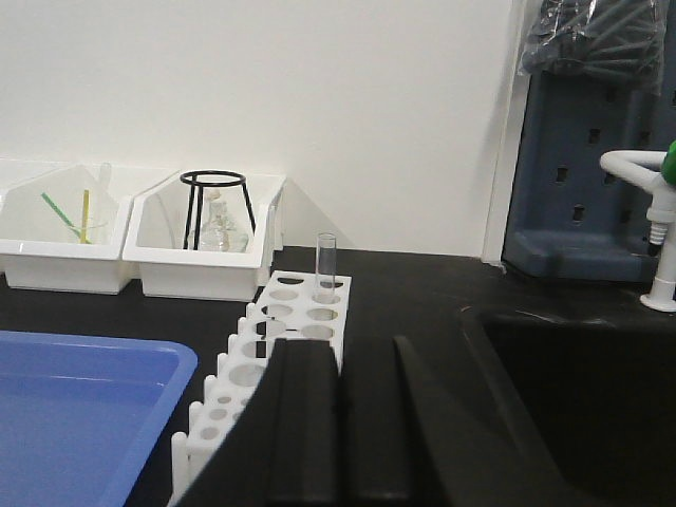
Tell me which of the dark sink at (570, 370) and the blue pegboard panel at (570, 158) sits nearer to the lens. The nearer one is the dark sink.
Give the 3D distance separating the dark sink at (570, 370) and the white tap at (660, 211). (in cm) That's roughly 23.7 cm.
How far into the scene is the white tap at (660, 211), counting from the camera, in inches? The camera is 18.8 in from the white tap at (660, 211).
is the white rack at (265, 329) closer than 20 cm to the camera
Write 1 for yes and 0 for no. 0
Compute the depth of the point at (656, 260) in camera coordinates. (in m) 0.706 m or so.
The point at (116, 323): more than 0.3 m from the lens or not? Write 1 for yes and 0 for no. 1
